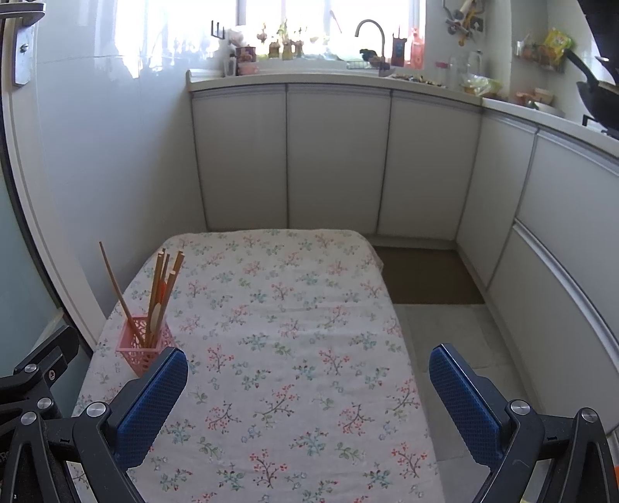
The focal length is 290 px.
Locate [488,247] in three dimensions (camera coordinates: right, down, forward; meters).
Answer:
(0.676, -0.050, 0.946)

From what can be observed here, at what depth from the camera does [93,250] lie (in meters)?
0.564

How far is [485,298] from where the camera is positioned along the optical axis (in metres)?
1.005

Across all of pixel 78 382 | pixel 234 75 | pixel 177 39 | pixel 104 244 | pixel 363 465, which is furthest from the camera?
pixel 234 75

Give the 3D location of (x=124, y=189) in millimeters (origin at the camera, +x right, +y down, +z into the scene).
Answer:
(-521, -202, 669)

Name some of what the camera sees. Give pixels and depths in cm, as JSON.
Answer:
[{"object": "brown mat", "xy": [426, 277], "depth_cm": 115.3}, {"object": "chopsticks", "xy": [160, 288], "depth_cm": 35.9}]

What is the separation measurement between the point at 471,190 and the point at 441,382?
1228mm

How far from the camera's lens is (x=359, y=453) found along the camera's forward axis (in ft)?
1.080

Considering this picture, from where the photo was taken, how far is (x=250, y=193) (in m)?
1.179

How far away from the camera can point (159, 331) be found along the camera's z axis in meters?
0.362

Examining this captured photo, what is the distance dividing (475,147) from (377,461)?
1.159m

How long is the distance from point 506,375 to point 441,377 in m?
0.941

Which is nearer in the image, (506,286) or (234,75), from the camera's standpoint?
(506,286)

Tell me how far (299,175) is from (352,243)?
0.493 metres

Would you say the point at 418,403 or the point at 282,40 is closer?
the point at 418,403

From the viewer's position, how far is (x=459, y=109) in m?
0.908

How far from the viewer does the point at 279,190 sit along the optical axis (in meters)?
1.165

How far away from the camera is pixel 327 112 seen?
972 mm
